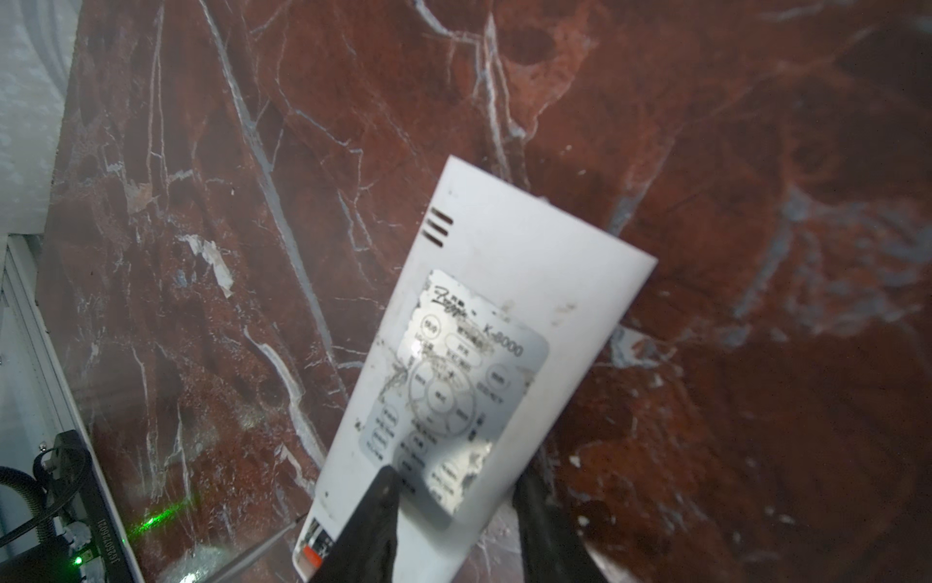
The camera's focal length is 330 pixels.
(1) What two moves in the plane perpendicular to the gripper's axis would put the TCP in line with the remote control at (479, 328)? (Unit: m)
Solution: right: 0.007 m, up: 0.044 m
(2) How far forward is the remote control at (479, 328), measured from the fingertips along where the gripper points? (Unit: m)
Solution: 0.006 m
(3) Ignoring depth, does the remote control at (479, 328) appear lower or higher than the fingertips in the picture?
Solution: higher
